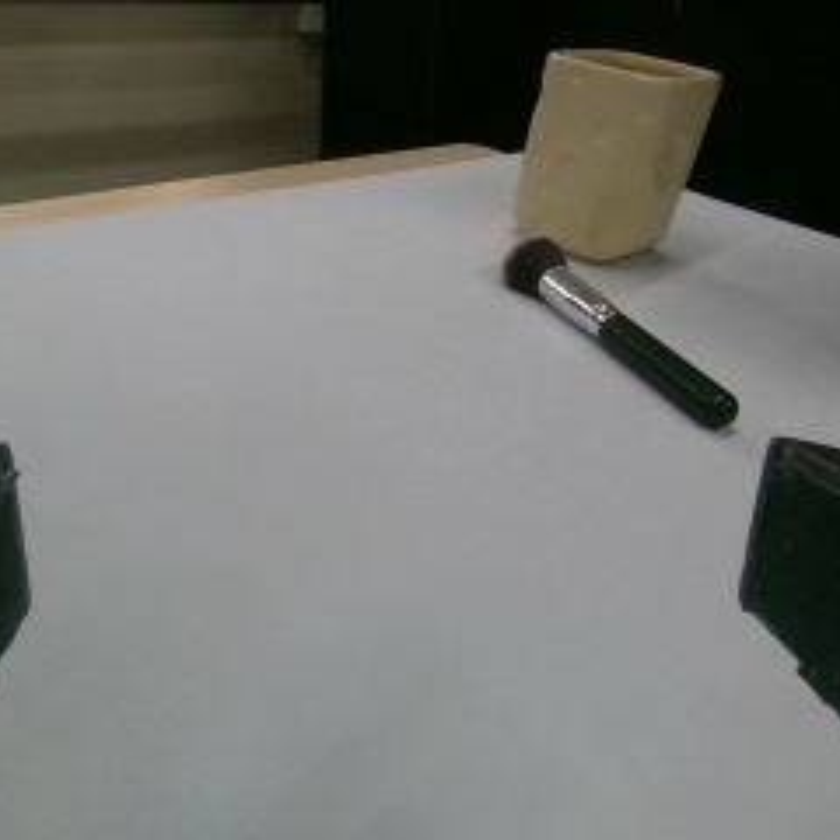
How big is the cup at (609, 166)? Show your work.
Physical size ≈ 13.9 cm
Endpoints: (586, 260), (638, 53)
Apparent size = √((638 − 586)² + (260 − 53)²) = 213 px
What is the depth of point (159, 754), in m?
0.180
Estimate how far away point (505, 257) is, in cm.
46.4
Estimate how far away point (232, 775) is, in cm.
17.8
